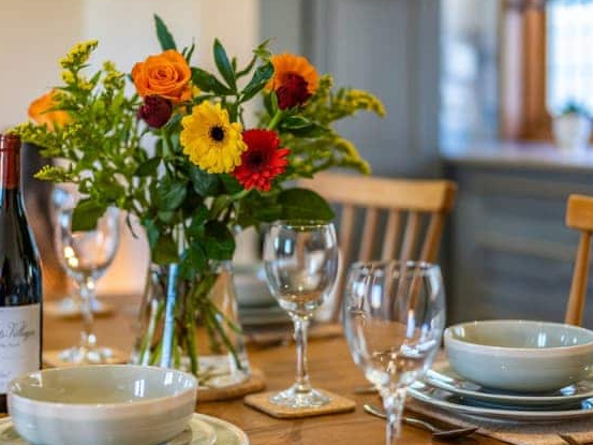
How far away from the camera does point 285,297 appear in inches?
47.5

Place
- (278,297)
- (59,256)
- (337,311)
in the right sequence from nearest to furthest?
1. (278,297)
2. (59,256)
3. (337,311)

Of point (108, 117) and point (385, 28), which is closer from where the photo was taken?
point (108, 117)

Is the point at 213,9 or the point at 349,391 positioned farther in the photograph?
the point at 213,9

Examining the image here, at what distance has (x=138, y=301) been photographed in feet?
6.51

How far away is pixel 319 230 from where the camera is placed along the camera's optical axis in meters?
1.20

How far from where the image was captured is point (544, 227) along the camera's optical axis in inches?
136

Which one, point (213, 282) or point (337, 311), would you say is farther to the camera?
point (337, 311)

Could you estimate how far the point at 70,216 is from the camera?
4.91 feet

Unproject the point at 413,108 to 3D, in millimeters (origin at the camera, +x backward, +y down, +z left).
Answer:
(-3845, -399, -410)

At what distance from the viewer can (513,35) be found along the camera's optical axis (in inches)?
164

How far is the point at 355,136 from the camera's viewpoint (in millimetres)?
3704

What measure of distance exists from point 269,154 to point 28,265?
11.6 inches

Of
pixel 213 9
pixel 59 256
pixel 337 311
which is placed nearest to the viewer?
pixel 59 256

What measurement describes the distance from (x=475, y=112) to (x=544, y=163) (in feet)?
2.82

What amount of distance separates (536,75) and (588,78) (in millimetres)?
257

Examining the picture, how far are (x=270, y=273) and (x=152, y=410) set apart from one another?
13.3 inches

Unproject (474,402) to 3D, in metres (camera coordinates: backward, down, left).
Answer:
(-1.17, 0.19, -0.19)

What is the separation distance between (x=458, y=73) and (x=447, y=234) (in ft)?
2.20

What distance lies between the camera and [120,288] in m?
3.97

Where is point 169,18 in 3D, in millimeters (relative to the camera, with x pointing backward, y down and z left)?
(-3578, -666, 414)

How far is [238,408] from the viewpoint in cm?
126

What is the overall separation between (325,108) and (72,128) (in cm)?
35
